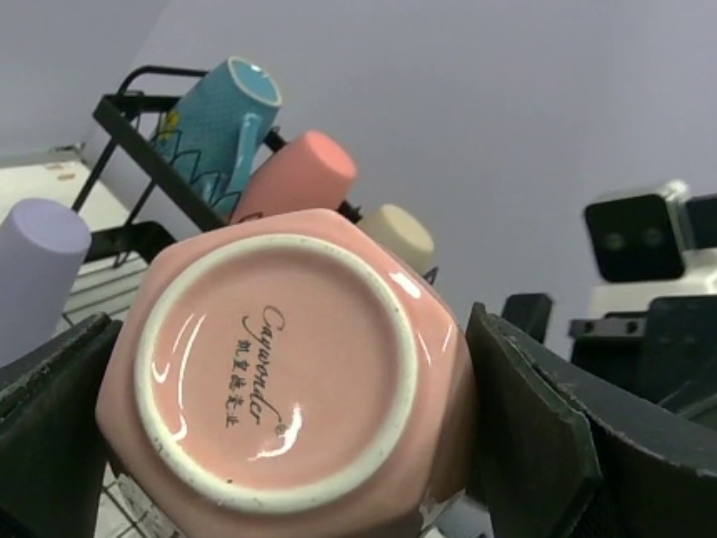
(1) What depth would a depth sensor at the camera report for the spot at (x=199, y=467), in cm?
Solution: 9.7 centimetres
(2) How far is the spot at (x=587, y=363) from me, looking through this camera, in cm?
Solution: 29.1 centimetres
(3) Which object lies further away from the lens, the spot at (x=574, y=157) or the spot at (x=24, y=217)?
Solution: the spot at (x=574, y=157)
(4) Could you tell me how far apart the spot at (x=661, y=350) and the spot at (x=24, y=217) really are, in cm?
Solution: 42.0 centimetres
